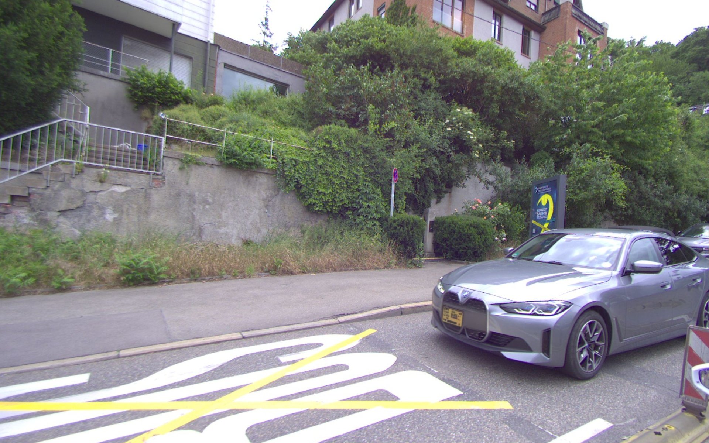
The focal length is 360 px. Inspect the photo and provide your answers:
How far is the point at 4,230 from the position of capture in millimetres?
6923

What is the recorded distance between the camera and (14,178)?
8.14m

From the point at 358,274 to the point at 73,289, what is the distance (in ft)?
17.3

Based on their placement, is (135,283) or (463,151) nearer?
(135,283)

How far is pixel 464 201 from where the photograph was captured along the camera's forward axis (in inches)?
617

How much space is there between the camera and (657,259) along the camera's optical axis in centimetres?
417

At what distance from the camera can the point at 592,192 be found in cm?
1252

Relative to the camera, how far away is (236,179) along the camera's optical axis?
969 centimetres

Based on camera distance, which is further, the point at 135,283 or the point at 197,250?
the point at 197,250

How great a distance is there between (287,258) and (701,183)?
20.3m

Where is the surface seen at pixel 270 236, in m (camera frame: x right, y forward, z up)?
(-2.39, 10.02, -0.31)

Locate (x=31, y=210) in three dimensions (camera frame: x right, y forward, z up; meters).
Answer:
(-6.53, 7.29, 0.25)

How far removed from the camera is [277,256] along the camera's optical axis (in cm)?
839

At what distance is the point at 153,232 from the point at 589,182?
13.1m

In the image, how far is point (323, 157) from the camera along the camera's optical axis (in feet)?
35.5

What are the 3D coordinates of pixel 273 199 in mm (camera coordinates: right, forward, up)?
(-2340, 10200, 654)

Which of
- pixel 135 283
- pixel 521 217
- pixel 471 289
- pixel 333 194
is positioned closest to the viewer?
pixel 471 289

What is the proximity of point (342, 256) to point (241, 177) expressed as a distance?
11.2 feet

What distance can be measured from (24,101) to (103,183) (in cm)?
253

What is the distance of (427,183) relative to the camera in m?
13.1

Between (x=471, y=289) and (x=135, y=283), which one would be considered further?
(x=135, y=283)

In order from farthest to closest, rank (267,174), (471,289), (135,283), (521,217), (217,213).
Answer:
(521,217) → (267,174) → (217,213) → (135,283) → (471,289)

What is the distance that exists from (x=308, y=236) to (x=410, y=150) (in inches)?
174
